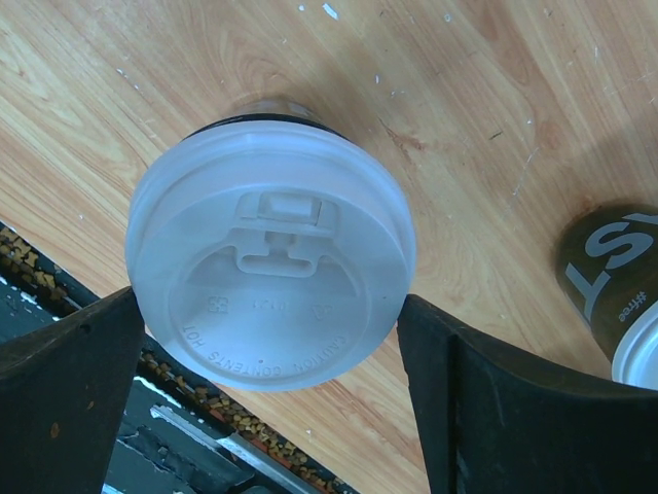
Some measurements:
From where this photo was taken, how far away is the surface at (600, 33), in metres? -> ~0.22 metres
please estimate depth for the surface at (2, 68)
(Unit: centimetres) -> ~20 centimetres
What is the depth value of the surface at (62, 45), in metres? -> ~0.20 metres
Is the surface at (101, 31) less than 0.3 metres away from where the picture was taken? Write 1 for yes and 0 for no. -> 1
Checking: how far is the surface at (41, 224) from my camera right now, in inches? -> ~9 inches
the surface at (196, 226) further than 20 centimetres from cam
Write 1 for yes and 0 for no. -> 0
